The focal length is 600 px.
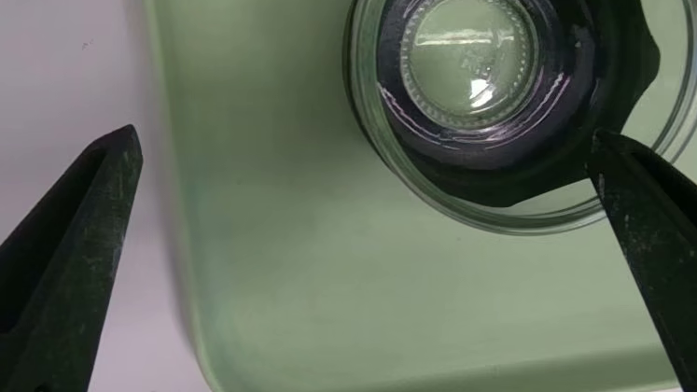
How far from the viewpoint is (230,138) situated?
16.9 centimetres

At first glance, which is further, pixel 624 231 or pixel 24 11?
pixel 24 11

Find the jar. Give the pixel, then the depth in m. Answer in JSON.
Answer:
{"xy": [531, 45], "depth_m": 0.166}

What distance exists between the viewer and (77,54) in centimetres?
16.1

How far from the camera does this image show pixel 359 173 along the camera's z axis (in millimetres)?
176

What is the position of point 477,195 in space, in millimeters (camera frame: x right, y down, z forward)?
(34, 0, 161)

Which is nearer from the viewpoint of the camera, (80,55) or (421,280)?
(80,55)

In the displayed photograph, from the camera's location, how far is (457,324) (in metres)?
0.190

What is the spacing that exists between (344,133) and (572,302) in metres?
0.090

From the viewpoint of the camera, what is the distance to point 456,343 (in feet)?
0.627

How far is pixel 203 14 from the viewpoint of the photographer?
16.0 centimetres

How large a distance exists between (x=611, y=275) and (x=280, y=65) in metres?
0.121

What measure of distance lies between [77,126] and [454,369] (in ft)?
0.443

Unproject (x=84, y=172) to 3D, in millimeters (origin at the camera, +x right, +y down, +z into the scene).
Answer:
(-46, -4, 102)

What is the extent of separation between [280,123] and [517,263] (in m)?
0.084

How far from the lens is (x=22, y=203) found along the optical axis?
16.8 cm

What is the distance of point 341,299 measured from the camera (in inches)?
7.21

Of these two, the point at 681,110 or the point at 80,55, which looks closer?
the point at 80,55
